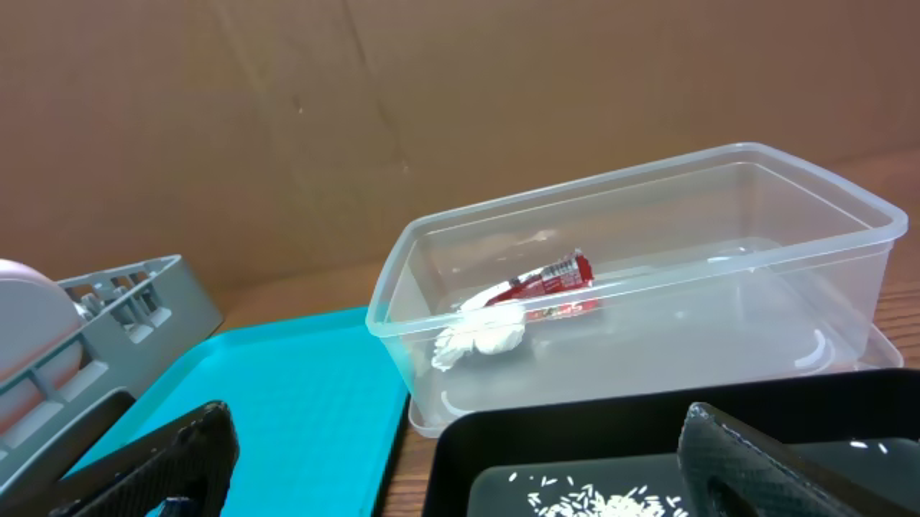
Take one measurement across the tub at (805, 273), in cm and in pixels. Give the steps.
Physical size ≈ 29.2 cm
Edges: (368, 325), (895, 240)
Apparent size = √((895 - 368)² + (325 - 240)²) = 534 px
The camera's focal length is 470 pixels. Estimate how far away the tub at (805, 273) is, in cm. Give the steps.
Depth = focal length · physical size / apparent size = 470 · 29.2 / 534 = 25.7 cm
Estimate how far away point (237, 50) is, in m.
0.556
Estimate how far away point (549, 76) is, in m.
0.534
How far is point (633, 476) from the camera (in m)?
0.268
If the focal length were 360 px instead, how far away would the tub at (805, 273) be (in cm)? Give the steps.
Depth = focal length · physical size / apparent size = 360 · 29.2 / 534 = 19.7 cm
